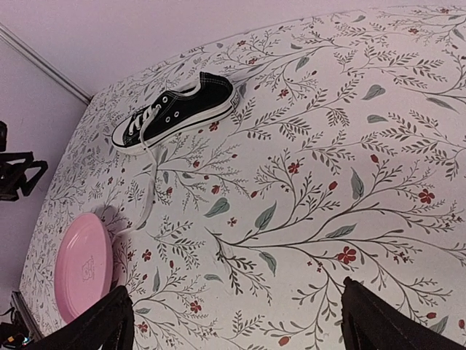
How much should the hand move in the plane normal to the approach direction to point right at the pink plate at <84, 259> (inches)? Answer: 10 to the left, then 8 down
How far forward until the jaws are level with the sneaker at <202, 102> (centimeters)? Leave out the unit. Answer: 28
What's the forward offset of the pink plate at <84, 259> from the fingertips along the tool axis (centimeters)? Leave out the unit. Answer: 20
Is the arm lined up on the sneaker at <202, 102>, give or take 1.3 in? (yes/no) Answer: no
